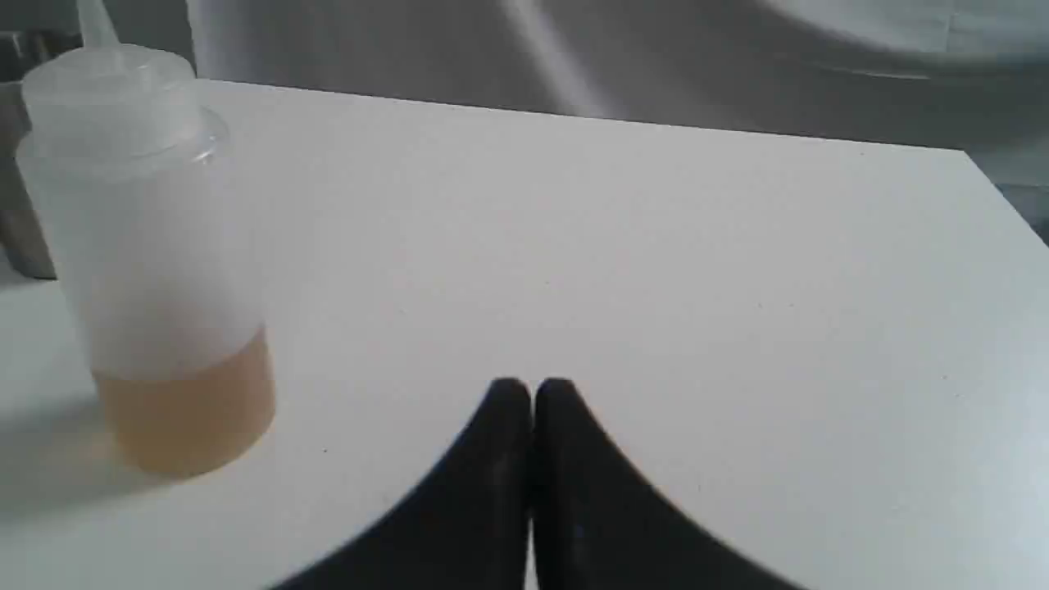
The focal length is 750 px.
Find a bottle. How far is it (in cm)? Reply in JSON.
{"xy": [155, 271], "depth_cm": 27.2}
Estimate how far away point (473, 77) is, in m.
1.32
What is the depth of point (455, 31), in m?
1.29
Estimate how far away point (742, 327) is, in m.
0.43
